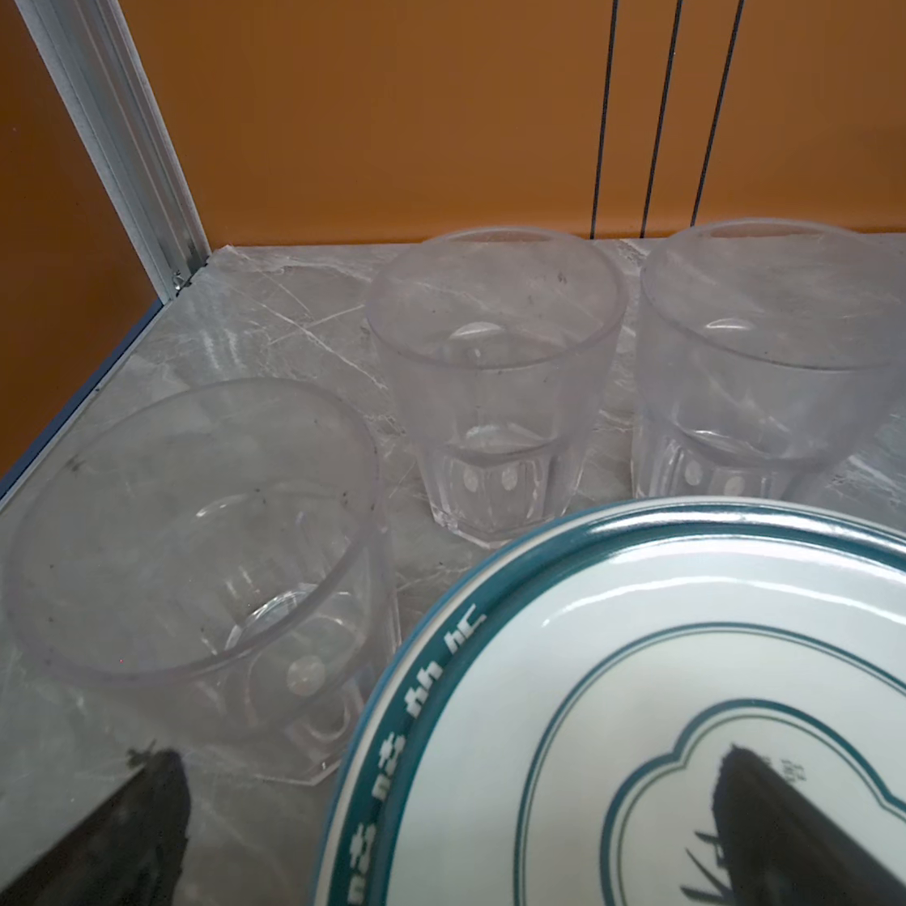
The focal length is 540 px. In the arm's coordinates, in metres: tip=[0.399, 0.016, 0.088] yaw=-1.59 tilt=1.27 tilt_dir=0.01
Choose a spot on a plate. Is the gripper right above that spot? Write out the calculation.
Plate: at (671, 630)
Going straight down, the gripper lands at: (461, 847)
Error right in the picture ≈ 0.059 m
Error up in the picture ≈ 0.046 m
Picture right, in the arm's axes = (cos(yaw), sin(yaw)) = (cos(-1.59), sin(-1.59)) = (-0.019, -1.000)
Picture up, in the arm's axes = (-sin(yaw), cos(yaw)) = (1.000, -0.019)
Move = error right × picture right + error up × picture up = 0.059 × (-0.019, -1.000) + 0.046 × (1.000, -0.019) = (0.045, -0.060) m
Goal = tip + move = (0.399, 0.016) + (0.045, -0.060) = (0.444, -0.044) m
Length of the move = √(0.045² + (-0.060)²) = 0.075 m
Lined up (within 0.02 m)? 0.075 ≥ 0.02, so no
